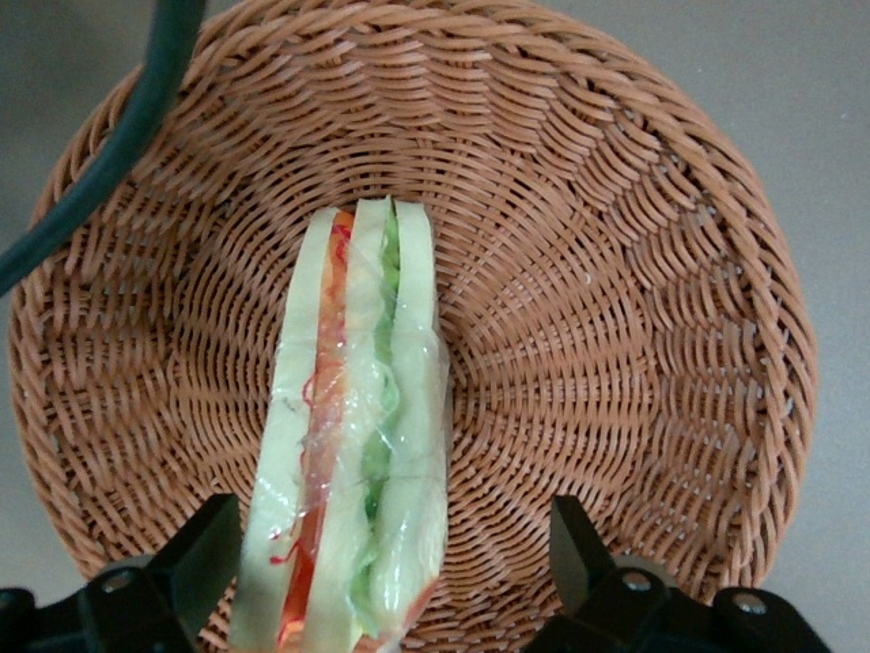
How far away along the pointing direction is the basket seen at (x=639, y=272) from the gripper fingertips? 2.2 inches.
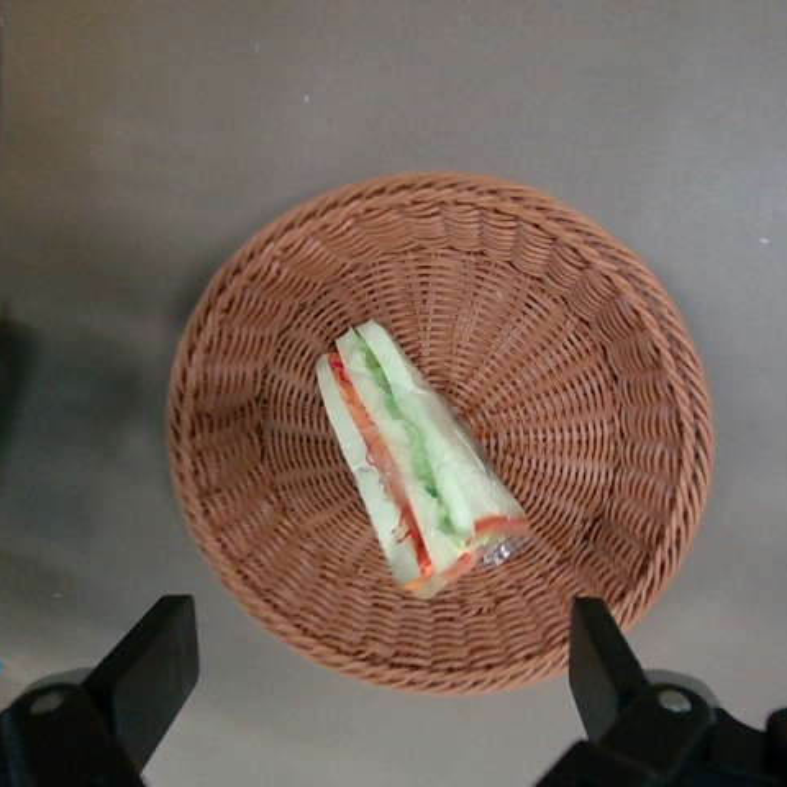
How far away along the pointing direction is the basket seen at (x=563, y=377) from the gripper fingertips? 8.0 inches.
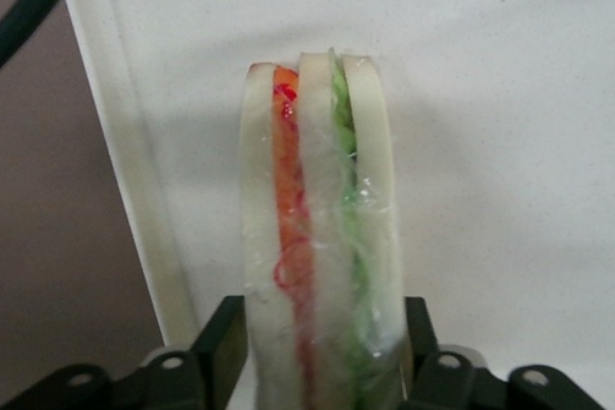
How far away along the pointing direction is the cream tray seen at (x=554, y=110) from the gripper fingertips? 1.0 inches.
